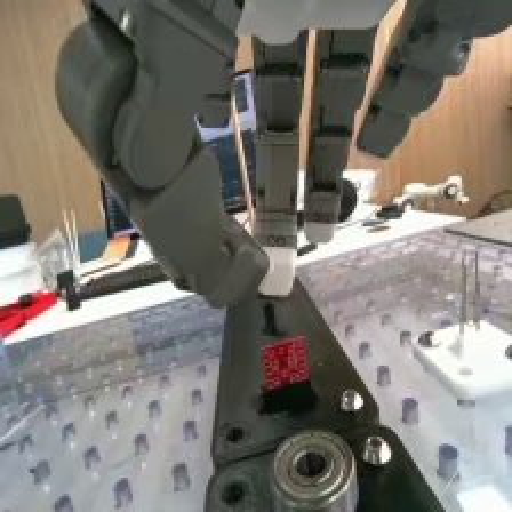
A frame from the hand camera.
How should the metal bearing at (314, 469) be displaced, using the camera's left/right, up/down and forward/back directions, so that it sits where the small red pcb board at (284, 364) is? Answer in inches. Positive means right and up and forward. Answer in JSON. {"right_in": -0.2, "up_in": 0.3, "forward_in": 2.1}
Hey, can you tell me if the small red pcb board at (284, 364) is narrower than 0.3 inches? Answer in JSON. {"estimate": false}
